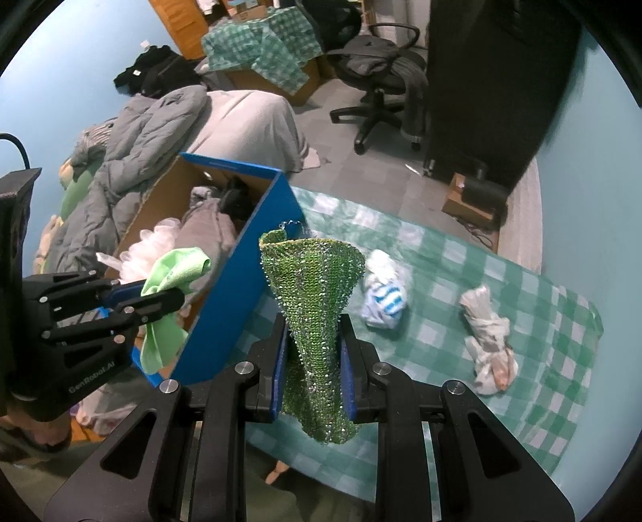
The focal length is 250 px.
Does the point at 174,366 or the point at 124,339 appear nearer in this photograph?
the point at 124,339

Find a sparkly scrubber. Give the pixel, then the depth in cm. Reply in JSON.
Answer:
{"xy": [317, 297], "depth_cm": 9.9}

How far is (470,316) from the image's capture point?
0.814 ft

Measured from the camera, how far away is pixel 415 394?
0.062 metres

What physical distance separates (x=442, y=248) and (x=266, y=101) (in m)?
1.089

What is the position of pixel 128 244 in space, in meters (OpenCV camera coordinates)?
(-0.305, -0.026, 0.333)

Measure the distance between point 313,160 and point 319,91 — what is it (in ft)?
2.683

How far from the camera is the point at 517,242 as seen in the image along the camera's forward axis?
0.711 metres

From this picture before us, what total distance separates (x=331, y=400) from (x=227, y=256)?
0.202 m

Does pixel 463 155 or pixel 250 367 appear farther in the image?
pixel 463 155

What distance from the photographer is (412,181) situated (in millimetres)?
1160

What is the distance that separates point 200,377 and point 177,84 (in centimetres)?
203.6

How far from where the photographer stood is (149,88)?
4.006ft

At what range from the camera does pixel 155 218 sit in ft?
1.208

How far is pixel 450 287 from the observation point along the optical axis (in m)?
0.295

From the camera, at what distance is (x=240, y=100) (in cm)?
101.3

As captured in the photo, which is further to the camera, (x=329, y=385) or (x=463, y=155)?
(x=463, y=155)

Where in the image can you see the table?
[543,341]

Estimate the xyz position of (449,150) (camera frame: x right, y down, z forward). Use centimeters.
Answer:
(61.7, -48.7, 90.1)
